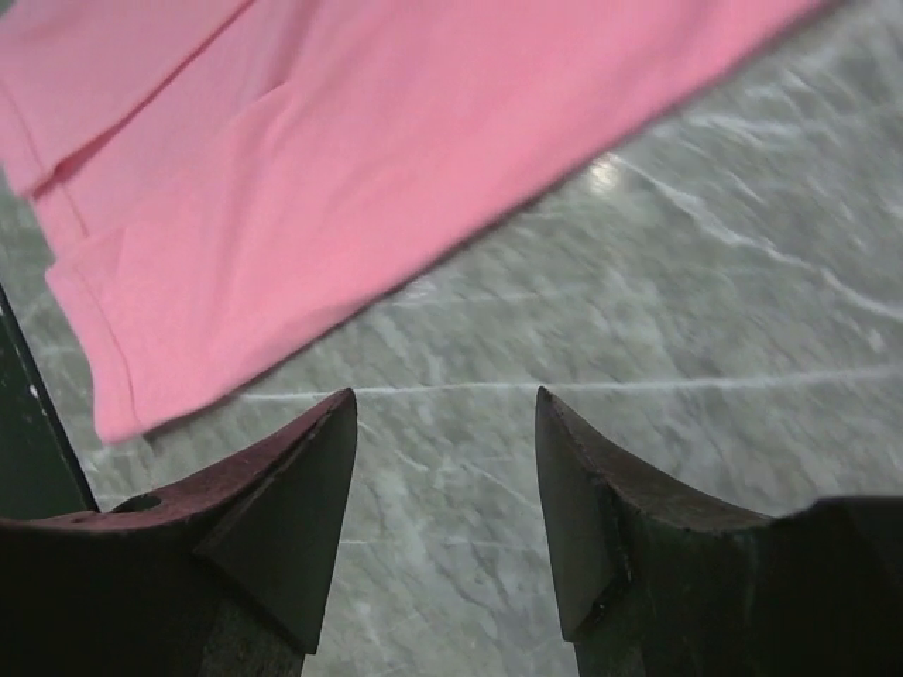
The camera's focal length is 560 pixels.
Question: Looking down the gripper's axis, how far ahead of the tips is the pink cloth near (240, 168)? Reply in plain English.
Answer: Counting only the direction the gripper points, the pink cloth near (240, 168) is ahead of the jaw tips by 15.6 cm.

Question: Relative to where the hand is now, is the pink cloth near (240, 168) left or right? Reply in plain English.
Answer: Aligning the TCP with the pink cloth near (240, 168) requires a shift to the left.

